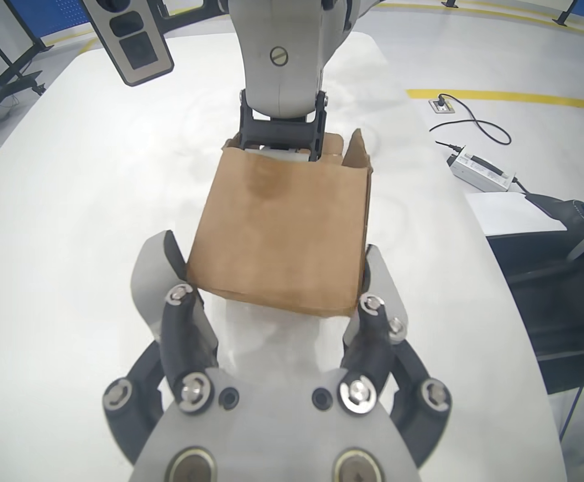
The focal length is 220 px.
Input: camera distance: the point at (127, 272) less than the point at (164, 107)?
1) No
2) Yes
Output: 2)
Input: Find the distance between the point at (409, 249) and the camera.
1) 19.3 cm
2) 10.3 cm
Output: 1)
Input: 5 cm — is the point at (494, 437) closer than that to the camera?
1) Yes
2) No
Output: 2)
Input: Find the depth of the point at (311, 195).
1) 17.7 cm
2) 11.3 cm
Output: 2)
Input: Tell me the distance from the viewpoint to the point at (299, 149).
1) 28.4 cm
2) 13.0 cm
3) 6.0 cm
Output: 2)
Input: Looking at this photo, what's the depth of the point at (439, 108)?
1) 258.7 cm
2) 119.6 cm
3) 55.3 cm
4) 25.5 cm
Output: 2)
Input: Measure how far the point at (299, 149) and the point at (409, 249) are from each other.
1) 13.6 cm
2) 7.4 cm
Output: 1)
